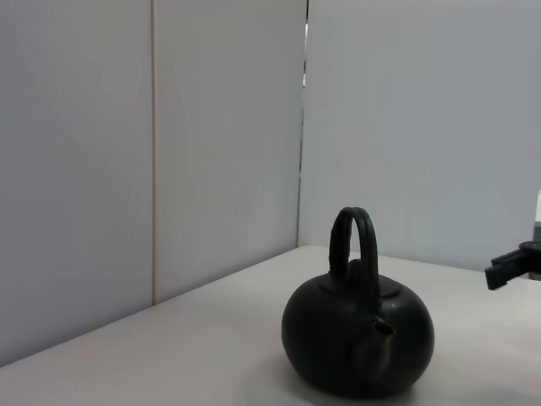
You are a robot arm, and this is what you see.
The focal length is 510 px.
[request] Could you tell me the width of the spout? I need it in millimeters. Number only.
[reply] 26
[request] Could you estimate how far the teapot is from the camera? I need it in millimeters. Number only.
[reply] 413
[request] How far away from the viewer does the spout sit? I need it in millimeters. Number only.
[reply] 410
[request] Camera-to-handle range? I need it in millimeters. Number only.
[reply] 429
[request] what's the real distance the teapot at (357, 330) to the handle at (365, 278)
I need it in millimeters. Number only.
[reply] 43
